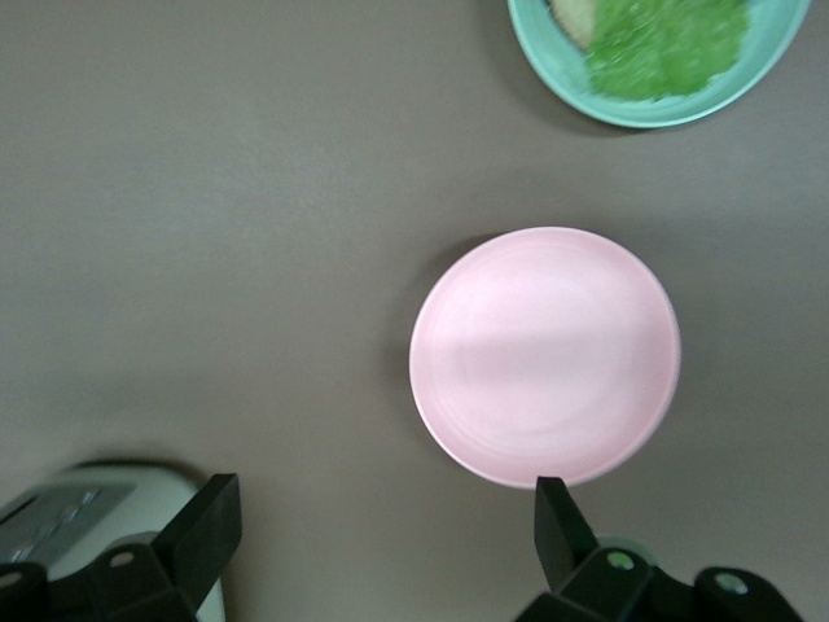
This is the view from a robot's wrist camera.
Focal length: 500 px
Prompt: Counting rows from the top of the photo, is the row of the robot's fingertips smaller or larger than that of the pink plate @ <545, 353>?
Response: The row number is larger for the robot's fingertips.

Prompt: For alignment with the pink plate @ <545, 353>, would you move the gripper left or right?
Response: That's right.

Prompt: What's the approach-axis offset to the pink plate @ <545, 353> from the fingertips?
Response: Around 23.0 cm to go.

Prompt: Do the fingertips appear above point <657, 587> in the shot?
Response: Yes.

